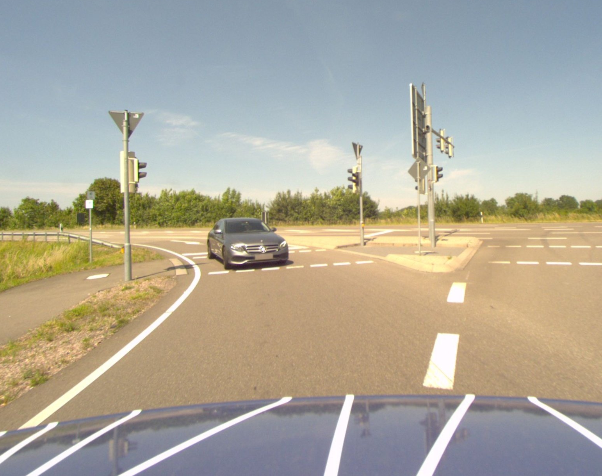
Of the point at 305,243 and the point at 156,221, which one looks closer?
the point at 305,243

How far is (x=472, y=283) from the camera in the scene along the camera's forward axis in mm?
7273

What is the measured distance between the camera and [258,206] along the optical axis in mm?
51467

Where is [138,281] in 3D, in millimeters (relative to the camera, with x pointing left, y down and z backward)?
(4396, 1159, -10690)

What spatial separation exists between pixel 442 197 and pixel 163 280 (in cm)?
3483

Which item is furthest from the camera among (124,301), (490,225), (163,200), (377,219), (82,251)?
(163,200)

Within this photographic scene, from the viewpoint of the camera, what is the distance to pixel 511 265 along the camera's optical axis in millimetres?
9087

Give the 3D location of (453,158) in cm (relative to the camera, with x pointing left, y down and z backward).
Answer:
(-935, -487, -2045)

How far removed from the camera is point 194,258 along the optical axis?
1485 cm

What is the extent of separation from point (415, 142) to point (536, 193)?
84.7 feet

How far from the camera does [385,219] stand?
41.4m

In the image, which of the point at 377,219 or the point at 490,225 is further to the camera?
the point at 377,219

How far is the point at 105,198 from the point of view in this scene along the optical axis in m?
66.5

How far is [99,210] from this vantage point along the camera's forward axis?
6953 cm

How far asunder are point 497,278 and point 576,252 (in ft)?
17.6

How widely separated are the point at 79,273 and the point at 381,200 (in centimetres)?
3327

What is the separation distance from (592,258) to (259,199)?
46298mm

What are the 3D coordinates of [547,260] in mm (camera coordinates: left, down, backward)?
(-7185, 652, -9456)

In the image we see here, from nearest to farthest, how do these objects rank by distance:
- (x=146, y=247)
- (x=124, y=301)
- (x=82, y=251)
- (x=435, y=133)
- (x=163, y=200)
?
(x=124, y=301), (x=435, y=133), (x=82, y=251), (x=146, y=247), (x=163, y=200)

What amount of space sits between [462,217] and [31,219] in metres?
84.1

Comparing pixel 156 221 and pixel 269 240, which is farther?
pixel 156 221

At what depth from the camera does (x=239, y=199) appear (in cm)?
5452

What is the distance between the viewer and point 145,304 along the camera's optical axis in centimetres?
784
